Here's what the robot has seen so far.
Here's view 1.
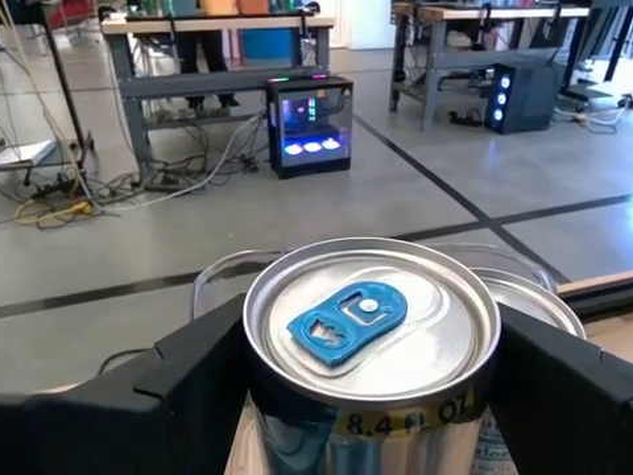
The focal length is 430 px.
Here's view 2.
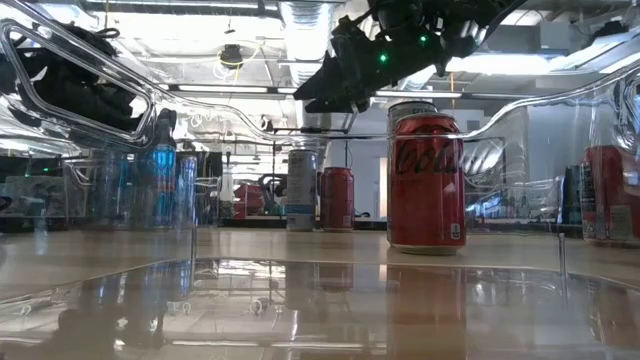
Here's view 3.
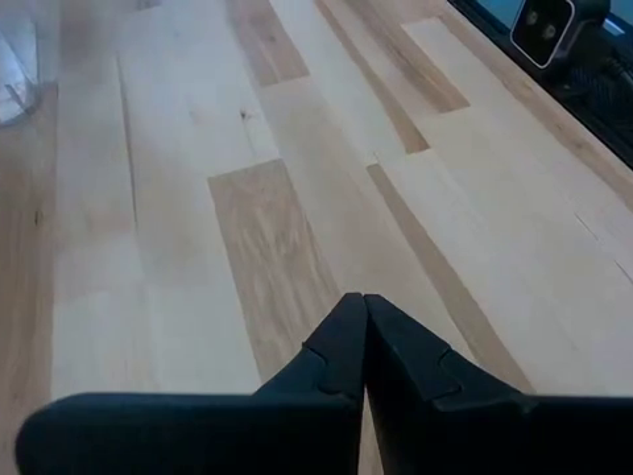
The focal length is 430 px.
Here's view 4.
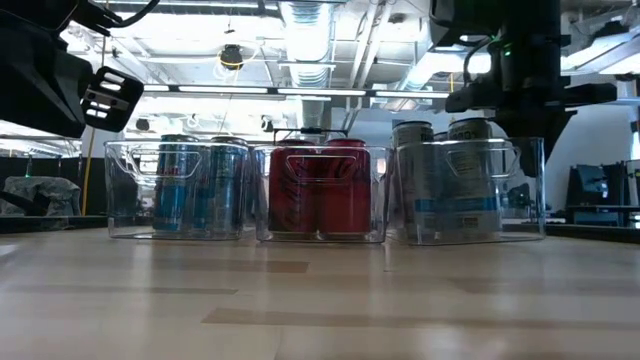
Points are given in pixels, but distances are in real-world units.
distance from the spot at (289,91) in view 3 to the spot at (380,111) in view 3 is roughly 0.07 m
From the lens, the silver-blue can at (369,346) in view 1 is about 0.08 m away.
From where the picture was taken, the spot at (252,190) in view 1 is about 2.40 m away.
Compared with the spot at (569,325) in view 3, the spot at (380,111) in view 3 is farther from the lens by 0.09 m.
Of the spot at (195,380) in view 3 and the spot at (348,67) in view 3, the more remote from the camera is the spot at (348,67) in view 3.
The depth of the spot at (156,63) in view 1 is 2.78 m.
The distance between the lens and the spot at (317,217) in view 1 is 2.15 m.
